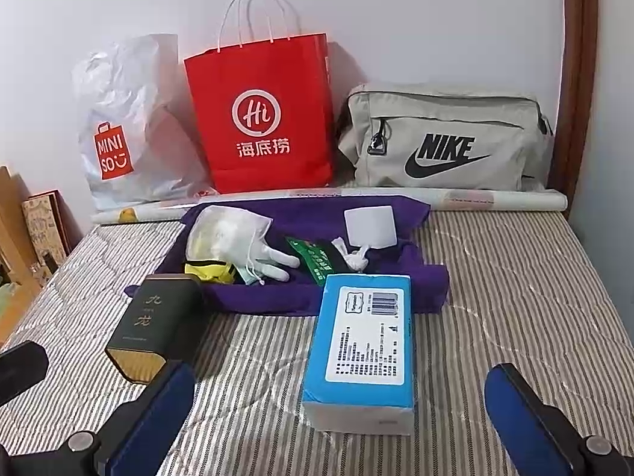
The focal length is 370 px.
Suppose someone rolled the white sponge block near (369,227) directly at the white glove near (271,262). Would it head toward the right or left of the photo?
left
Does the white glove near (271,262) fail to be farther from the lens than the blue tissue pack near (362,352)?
no
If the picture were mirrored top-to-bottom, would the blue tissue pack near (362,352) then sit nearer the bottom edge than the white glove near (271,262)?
no
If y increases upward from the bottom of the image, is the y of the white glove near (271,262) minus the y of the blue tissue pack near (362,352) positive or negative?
positive
